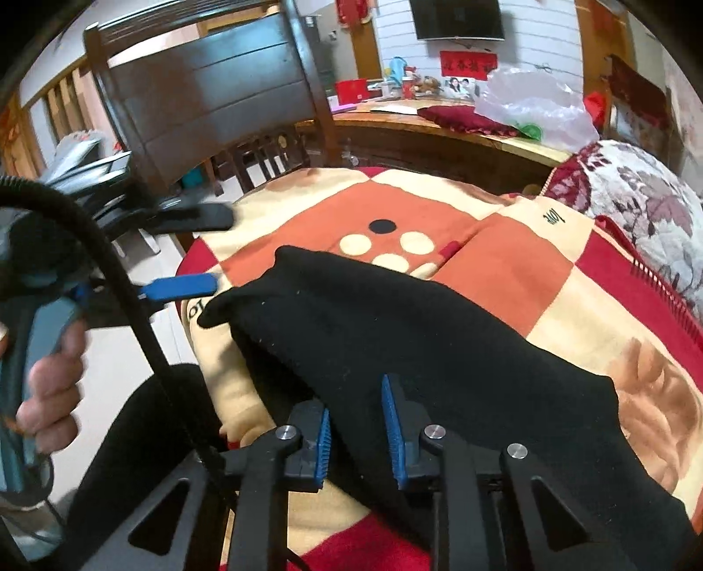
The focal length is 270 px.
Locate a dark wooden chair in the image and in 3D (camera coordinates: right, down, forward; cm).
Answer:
(210,101), at (-22.8, -33.6, 28.8)

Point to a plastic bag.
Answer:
(532, 106)

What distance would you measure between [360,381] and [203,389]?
156 millimetres

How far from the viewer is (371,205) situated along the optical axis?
1.086 feet

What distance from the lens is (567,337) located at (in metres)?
0.166

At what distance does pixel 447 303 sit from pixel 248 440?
0.157m

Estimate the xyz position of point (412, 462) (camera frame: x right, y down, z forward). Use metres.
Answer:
(0.017, 0.042, 0.067)

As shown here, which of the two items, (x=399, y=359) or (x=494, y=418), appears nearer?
(x=494, y=418)

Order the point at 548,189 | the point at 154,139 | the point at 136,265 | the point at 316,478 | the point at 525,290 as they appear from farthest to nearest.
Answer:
1. the point at 136,265
2. the point at 548,189
3. the point at 154,139
4. the point at 525,290
5. the point at 316,478

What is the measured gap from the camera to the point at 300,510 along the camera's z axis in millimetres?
122

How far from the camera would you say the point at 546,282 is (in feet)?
0.621

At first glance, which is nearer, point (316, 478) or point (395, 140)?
point (316, 478)

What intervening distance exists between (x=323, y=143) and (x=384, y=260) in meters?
0.338

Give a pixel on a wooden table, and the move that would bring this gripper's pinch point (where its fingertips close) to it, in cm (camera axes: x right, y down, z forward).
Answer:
(438, 131), offset (23.7, -54.1, 48.2)

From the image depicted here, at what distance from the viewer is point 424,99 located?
1.165m

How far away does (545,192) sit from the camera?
0.343m

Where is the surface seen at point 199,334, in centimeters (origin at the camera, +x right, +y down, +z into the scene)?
(-15.5, 2.2, 24.1)

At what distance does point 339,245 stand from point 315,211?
0.089 meters

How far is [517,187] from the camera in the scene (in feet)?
1.833

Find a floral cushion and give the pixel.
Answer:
[637,207]

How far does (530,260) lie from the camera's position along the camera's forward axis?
0.204 m
